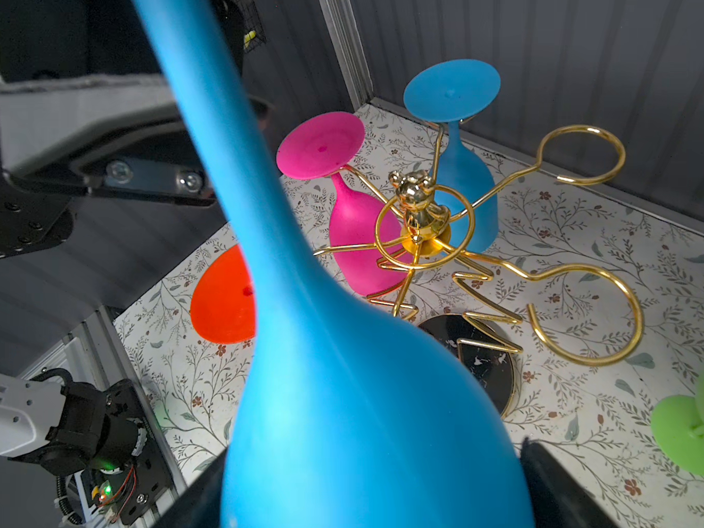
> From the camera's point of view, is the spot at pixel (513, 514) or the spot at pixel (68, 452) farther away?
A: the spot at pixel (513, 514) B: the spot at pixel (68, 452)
B
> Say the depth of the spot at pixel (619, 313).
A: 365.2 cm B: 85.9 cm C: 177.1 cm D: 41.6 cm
D
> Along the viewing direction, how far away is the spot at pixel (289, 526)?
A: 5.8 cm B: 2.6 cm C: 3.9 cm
A
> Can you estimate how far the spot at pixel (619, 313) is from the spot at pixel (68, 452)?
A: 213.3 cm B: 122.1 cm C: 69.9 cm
C
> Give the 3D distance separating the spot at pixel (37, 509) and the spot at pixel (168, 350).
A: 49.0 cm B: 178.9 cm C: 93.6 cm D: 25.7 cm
D
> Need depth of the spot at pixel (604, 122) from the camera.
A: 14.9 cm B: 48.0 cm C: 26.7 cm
B
